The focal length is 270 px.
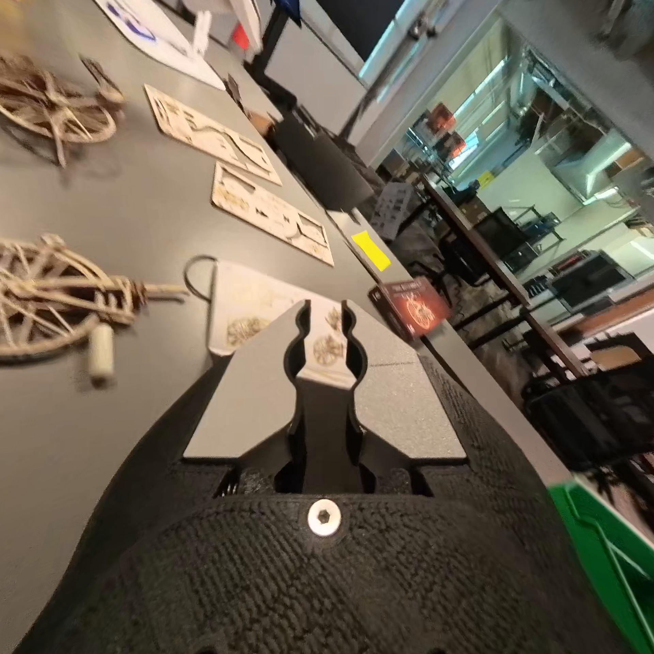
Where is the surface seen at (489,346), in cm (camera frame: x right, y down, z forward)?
(203.3, 24.0, 342.2)

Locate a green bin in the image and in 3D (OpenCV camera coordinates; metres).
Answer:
(608,552), at (0.176, 0.141, 0.171)

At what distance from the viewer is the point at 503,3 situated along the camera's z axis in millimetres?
3566

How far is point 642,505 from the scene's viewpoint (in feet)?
12.156

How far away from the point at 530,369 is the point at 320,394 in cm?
494.5

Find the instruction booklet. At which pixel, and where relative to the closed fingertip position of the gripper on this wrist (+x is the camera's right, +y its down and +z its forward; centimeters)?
(254, 311), offset (-6.2, 0.0, 8.5)

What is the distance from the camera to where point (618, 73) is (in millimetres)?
3208

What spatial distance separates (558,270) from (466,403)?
645.7 cm

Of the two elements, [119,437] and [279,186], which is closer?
[119,437]

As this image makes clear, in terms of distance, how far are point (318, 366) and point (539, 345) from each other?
2.271m

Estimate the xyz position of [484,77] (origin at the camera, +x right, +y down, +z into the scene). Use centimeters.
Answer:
(281.3, -445.1, 488.9)

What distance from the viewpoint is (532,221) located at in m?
4.928

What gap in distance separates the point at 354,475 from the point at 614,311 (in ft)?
16.960

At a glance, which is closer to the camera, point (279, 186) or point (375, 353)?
point (375, 353)

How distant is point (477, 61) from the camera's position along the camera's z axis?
14.598ft

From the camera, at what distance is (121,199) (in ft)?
0.700

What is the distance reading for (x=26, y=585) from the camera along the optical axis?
96 mm

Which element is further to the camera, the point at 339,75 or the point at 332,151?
the point at 339,75

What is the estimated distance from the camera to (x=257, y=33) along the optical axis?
28.0cm
